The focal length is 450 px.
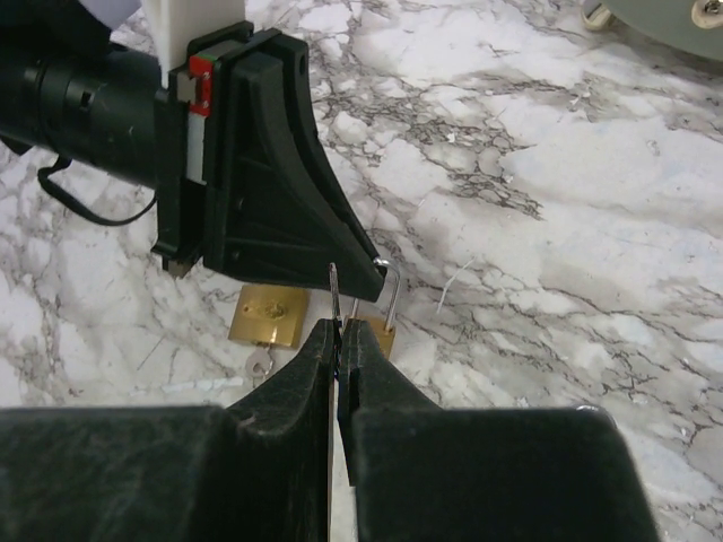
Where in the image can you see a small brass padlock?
(384,334)

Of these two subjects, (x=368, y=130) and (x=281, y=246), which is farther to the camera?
(x=368, y=130)

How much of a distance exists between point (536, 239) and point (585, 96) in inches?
4.58

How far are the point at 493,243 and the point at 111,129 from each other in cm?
21.3

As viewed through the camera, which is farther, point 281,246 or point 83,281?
point 83,281

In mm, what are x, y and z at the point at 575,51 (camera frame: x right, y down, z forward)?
(155, -162, 322)

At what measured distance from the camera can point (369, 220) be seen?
0.313 metres

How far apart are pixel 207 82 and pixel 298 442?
0.457ft

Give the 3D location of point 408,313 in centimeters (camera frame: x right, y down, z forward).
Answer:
(2.8, 2.5, 27.7)

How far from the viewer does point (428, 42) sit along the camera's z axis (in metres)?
0.370

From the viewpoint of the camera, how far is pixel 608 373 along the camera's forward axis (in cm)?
23.1

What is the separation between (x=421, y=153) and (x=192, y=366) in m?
0.222

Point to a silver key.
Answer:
[336,291]

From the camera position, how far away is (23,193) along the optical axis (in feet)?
1.473

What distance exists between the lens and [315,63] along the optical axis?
0.399 metres

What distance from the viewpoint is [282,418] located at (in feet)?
0.234

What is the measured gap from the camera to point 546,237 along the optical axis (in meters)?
0.271

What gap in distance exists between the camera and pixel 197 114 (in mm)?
157

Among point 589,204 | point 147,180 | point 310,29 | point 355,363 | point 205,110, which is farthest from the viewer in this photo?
point 310,29
